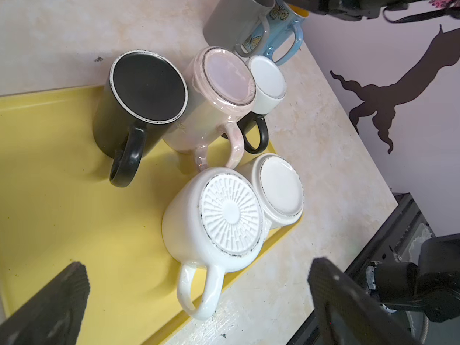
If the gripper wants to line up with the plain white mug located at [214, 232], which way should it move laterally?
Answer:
Right
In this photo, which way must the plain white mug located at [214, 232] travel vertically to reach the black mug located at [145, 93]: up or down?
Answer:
Up
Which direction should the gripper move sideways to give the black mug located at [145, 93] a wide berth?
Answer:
Right
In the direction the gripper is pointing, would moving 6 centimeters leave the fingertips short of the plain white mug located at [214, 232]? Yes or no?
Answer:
Yes
